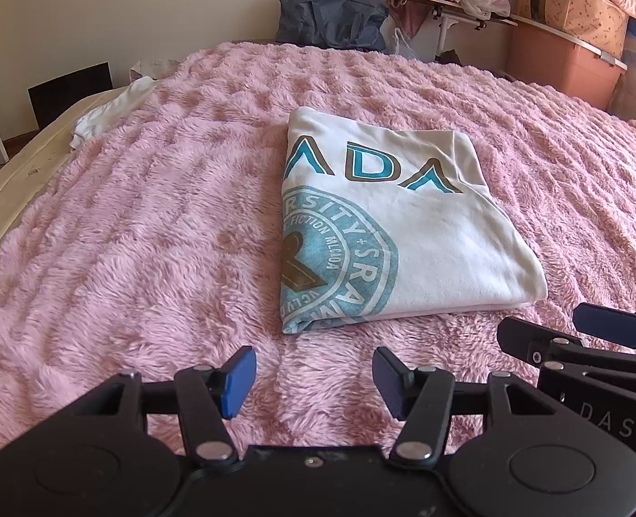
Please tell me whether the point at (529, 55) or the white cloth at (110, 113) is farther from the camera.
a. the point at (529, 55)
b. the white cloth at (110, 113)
a.
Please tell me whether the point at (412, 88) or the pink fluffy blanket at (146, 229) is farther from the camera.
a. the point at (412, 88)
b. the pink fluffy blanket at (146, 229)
a.
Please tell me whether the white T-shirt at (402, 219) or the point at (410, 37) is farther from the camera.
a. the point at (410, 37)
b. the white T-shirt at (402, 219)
a.
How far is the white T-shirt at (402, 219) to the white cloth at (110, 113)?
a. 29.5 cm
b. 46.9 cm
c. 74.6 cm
c.
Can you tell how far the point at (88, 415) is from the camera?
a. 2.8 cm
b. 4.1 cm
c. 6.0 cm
c.
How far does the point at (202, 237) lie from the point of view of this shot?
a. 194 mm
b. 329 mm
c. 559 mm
b.
